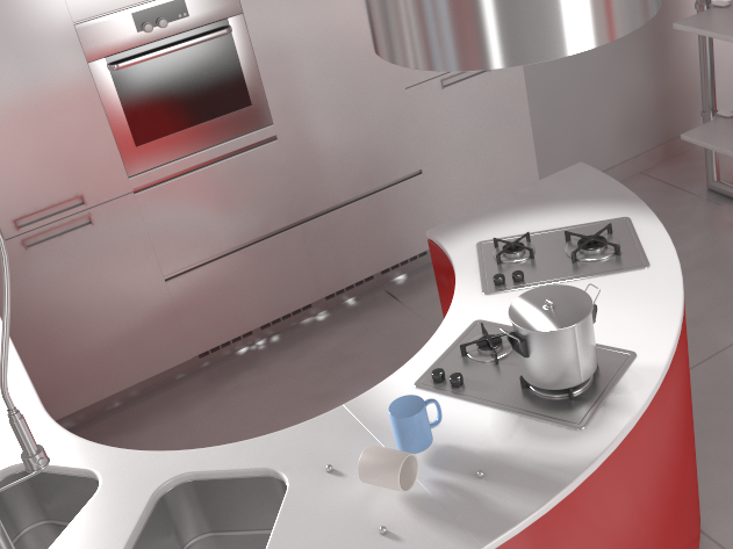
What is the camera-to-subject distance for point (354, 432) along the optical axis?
2369 mm

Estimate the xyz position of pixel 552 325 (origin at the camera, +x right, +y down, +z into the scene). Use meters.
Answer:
(0.40, 0.11, 2.20)

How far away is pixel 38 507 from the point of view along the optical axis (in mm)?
2612

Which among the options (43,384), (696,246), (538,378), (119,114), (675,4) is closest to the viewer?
(538,378)

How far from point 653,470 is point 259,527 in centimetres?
92

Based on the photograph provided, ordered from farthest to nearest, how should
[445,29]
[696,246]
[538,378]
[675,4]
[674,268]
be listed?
[675,4], [696,246], [674,268], [538,378], [445,29]

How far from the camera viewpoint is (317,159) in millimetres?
4254

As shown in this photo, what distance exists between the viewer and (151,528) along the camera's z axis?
2.31 m

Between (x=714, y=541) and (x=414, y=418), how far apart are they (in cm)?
132

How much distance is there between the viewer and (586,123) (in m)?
4.85

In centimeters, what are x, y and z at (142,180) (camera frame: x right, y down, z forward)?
(-84, -35, 394)

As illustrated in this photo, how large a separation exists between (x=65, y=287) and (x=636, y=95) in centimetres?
278

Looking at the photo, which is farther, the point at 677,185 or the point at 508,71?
the point at 677,185

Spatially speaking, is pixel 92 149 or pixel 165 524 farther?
pixel 92 149

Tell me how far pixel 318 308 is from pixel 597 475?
2.56 metres

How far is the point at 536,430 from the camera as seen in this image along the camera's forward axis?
87.9 inches

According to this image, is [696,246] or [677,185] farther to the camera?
[677,185]

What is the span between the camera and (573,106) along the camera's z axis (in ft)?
15.7

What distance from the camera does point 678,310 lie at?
250 centimetres

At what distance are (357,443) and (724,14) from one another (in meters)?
2.78

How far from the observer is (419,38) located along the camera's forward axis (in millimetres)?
2036

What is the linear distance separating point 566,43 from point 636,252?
956mm

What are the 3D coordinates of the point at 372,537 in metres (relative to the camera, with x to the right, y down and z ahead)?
(0.01, 0.52, 2.07)
